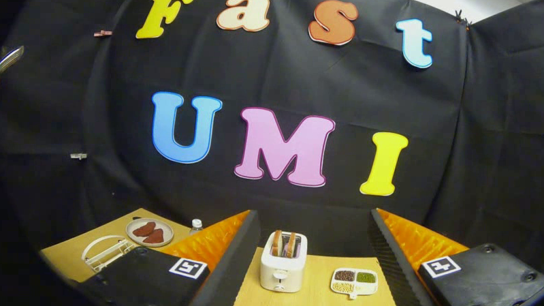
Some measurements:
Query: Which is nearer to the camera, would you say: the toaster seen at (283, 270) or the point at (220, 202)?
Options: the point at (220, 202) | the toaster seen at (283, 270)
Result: the toaster seen at (283, 270)
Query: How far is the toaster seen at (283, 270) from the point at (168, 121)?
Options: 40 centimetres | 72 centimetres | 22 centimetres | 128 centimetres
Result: 72 centimetres
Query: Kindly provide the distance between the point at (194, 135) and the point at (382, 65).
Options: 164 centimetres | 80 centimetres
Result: 80 centimetres
